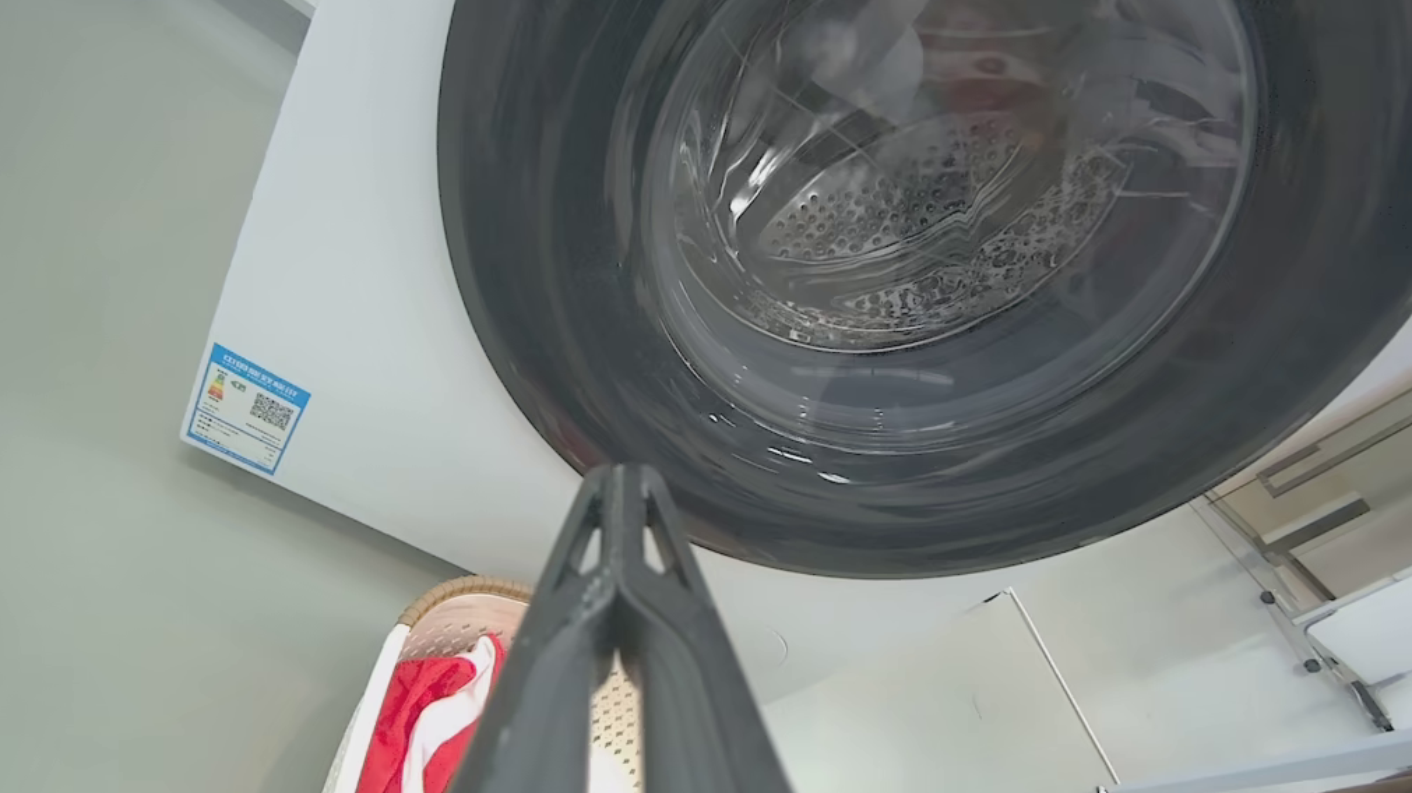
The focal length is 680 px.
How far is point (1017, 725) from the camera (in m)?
1.162
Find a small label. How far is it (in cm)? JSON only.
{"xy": [247, 408], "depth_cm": 50.4}
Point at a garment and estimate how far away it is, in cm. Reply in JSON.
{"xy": [439, 687], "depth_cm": 45.2}
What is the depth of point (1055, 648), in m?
1.428
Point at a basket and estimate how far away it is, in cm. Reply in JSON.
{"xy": [471, 606], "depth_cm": 46.7}
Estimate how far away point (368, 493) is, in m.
0.546
